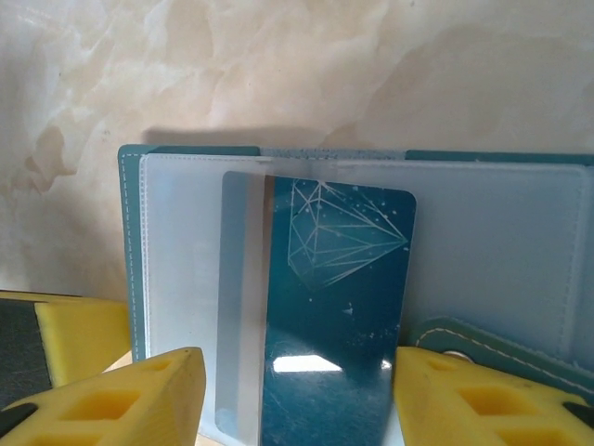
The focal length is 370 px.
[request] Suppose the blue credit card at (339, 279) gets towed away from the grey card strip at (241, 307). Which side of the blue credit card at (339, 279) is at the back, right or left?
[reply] Left.
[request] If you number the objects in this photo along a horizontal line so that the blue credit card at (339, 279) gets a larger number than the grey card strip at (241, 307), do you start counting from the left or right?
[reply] Left.
